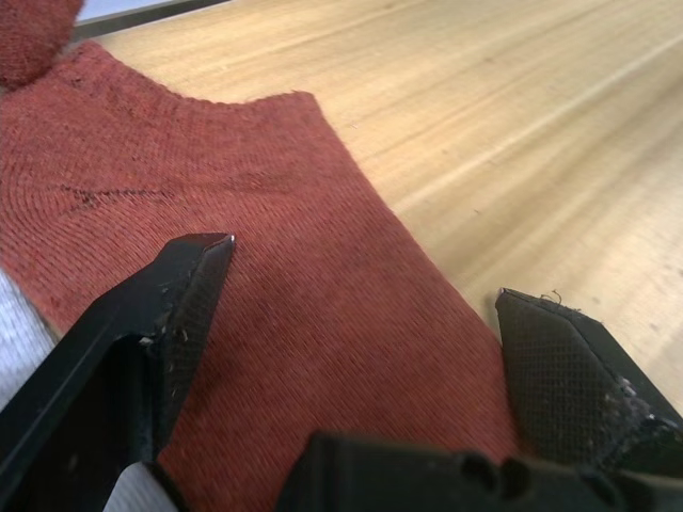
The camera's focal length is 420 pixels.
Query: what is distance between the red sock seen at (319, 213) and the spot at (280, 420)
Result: The distance is about 5.4 cm.
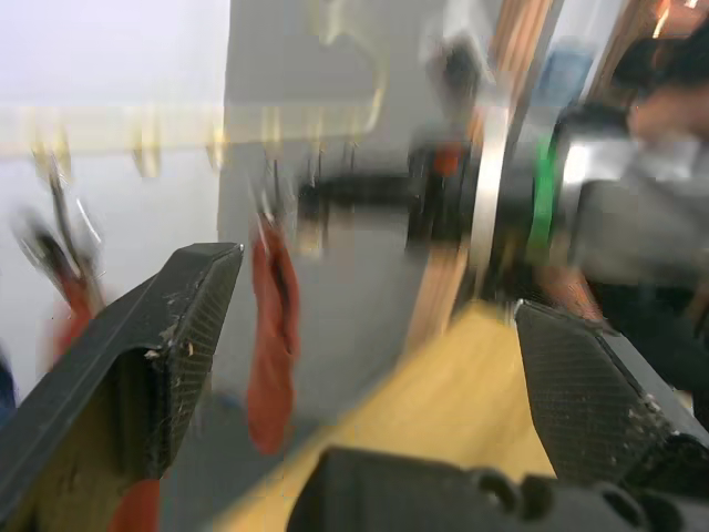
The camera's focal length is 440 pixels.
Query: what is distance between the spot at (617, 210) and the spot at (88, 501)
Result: The distance is about 20.9 cm.
